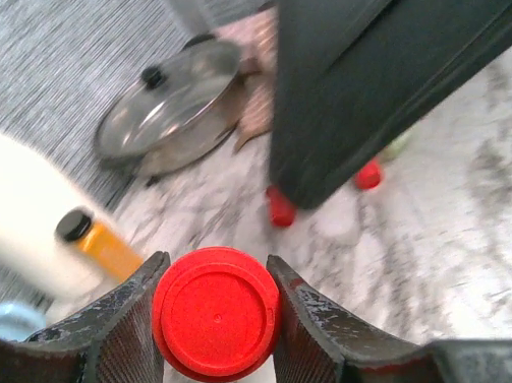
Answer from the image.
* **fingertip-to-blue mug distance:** 0.42m
